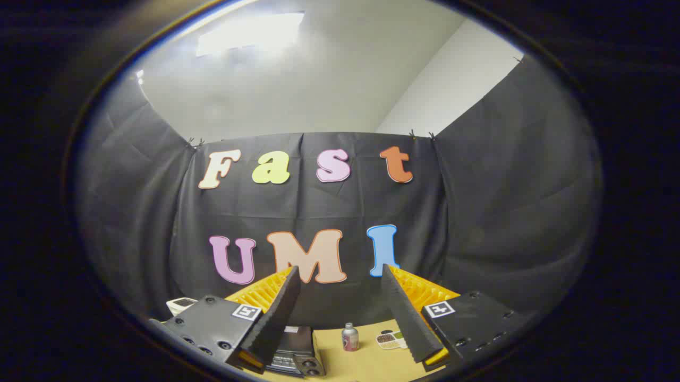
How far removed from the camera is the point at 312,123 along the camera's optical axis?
221.1 cm

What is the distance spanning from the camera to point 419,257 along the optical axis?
0.802m

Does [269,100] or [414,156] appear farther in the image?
[269,100]

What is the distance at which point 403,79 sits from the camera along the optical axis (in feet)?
4.751

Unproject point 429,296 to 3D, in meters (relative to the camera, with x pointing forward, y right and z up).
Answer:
(0.082, 0.053, -0.071)

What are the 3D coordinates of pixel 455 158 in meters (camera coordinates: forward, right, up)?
(0.883, 0.677, 0.274)

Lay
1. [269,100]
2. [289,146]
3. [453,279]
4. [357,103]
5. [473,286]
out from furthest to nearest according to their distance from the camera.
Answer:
1. [357,103]
2. [269,100]
3. [289,146]
4. [453,279]
5. [473,286]

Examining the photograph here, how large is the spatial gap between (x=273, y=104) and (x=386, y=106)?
1.451 m

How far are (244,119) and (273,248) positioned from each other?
210.3 centimetres

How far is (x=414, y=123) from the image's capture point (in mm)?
1462

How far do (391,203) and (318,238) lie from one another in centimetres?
42.9

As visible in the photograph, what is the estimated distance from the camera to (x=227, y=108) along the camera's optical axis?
1.553m

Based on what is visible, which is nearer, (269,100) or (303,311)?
(303,311)

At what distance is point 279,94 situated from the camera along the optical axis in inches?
63.39

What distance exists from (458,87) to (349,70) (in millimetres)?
1168

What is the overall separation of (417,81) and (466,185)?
1.459 metres

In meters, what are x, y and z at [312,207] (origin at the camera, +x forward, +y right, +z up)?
(0.860, -0.160, -0.053)

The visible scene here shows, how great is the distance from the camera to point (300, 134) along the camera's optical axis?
43.03 inches

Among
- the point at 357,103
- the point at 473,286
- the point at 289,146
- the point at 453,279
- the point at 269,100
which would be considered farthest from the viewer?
the point at 357,103

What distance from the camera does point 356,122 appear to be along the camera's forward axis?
7.449 ft

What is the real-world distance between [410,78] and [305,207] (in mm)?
1954

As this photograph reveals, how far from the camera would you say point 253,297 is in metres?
0.080

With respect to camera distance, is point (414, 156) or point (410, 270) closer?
point (410, 270)
